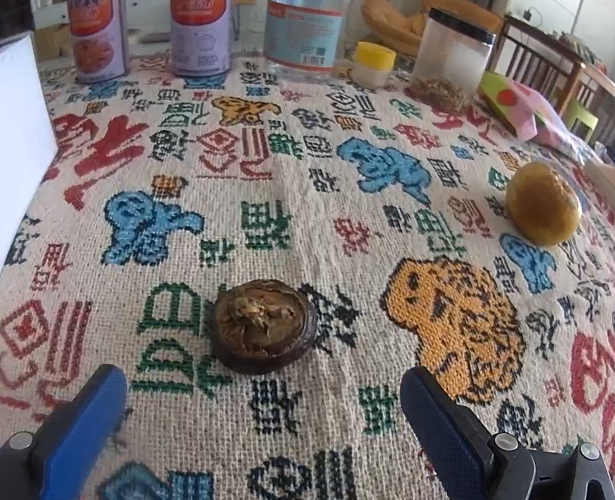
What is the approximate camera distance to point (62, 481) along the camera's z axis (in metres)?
0.050

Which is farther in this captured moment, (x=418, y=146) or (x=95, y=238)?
(x=418, y=146)

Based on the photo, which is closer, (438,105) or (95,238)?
(95,238)

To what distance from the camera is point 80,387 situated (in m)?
0.111

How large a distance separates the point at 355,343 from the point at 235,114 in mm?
210

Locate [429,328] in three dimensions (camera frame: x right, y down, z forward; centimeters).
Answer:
(6.3, 3.8, 16.3)

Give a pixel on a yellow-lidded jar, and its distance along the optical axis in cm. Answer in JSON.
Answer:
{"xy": [373, 63], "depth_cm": 34.1}

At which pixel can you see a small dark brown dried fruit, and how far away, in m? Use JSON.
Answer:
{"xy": [264, 327], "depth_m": 0.122}

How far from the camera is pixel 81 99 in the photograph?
0.854 ft

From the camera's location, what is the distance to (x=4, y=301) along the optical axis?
12.3 centimetres

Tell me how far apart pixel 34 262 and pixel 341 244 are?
17.2 cm

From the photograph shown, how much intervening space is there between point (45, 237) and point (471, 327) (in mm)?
244

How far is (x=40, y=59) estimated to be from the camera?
1.650 m

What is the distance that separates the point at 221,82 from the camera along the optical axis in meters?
0.307

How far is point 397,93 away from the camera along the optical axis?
36.8 centimetres

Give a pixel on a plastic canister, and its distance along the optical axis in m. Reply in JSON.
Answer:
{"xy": [451, 59], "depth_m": 0.332}

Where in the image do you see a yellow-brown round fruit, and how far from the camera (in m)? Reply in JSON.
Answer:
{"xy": [542, 203], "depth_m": 0.208}

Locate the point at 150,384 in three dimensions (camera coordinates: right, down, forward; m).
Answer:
(-0.062, 0.054, 0.120)

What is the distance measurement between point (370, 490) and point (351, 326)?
75 millimetres

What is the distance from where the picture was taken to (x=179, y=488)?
9.7 cm

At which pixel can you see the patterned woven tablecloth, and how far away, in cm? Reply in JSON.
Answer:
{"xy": [321, 193], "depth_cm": 21.4}

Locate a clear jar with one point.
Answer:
[306,23]

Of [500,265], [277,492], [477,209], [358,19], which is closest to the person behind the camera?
[277,492]
